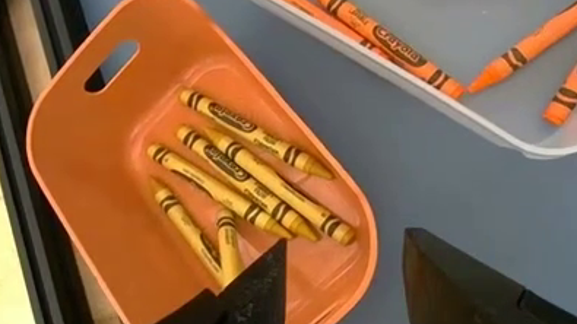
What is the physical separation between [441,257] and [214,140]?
0.545ft

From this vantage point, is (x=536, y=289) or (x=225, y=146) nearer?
(x=536, y=289)

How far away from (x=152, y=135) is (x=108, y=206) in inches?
1.87

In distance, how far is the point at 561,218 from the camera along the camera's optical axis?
190 millimetres

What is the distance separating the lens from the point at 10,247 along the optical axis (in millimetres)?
292

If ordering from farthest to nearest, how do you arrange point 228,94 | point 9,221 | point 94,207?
point 9,221, point 228,94, point 94,207

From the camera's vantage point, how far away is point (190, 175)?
0.240 m

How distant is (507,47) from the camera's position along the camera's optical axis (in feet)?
0.665

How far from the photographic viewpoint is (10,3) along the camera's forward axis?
30.5cm

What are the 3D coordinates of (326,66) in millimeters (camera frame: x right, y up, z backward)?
(18, 46, -231)

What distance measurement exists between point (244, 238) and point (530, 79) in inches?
5.83

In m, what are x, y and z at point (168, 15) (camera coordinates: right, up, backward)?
(-0.053, 0.064, -0.208)

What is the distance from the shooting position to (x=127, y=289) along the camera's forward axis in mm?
195

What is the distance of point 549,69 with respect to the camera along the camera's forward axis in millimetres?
196

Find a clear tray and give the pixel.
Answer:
[402,12]

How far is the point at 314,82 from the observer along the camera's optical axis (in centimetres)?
23.2

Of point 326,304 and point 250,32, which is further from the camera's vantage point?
point 250,32

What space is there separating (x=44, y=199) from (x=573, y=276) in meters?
0.270
